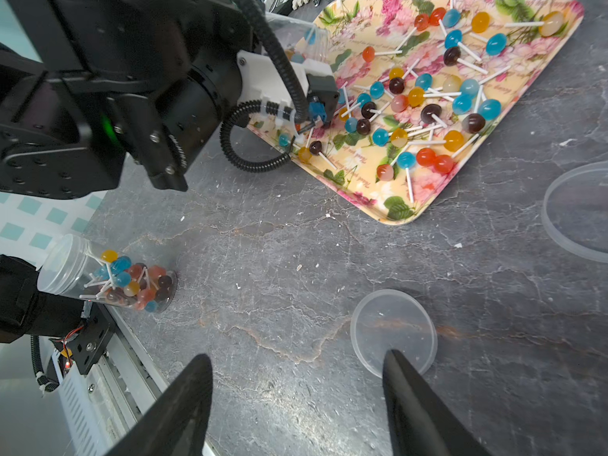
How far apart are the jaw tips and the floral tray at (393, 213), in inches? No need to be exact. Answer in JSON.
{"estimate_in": 6}

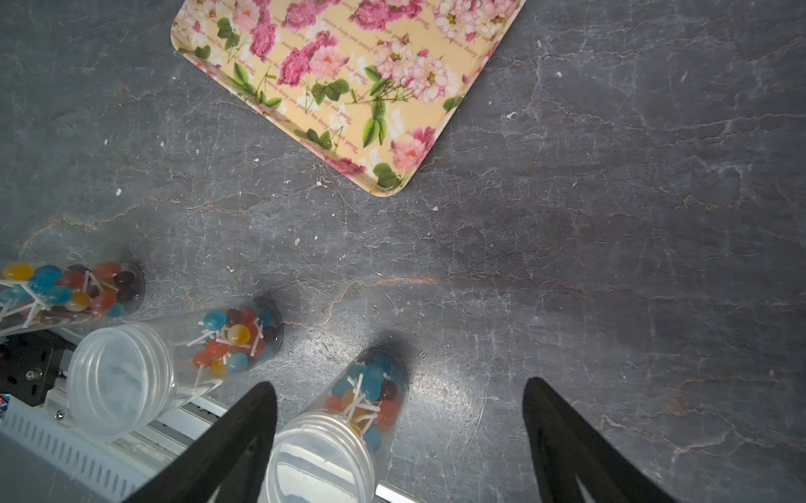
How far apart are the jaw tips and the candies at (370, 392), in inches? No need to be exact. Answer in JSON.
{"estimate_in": 4}

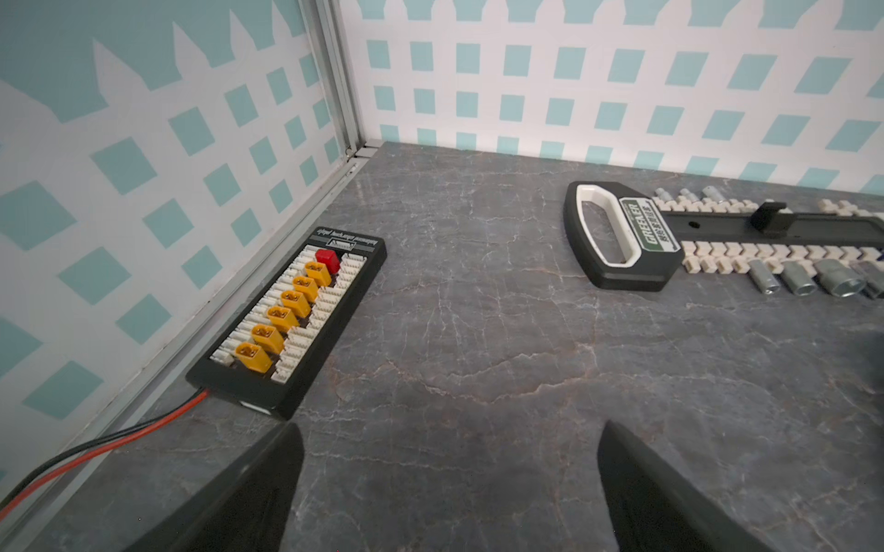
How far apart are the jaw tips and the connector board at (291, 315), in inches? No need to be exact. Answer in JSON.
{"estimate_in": 6}

